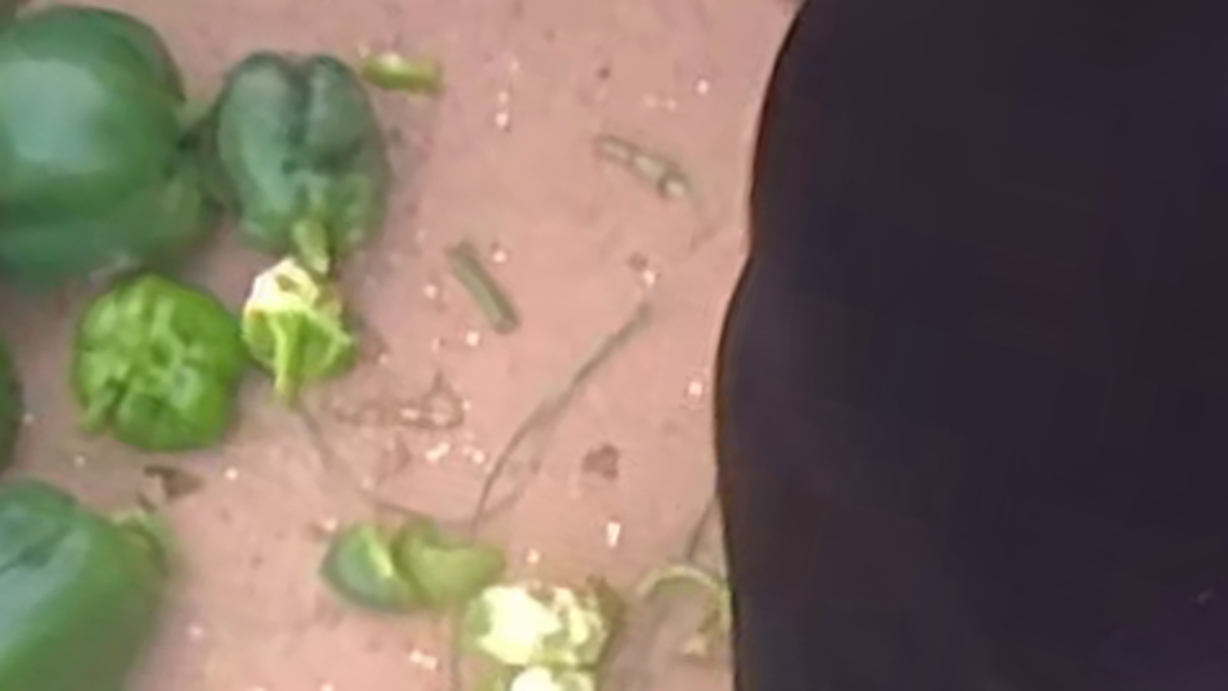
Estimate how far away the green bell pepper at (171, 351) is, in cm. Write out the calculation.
Edge pixels: (71, 361), (250, 362)
True size: about 6.1 cm
Apparent size = sqrt((250 - 71)^2 + (362 - 361)^2) = 179 px
Focal length: about 1850 px
Depth = focal length * true size / apparent size = 1850 * 6.1 / 179 = 63.0 cm
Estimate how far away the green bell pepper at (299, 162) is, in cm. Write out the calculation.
Edge pixels: (321, 53), (321, 274)
True size: about 7.8 cm
Apparent size = 274 - 53 = 221 px
Depth = focal length * true size / apparent size = 1850 * 7.8 / 221 = 65.3 cm
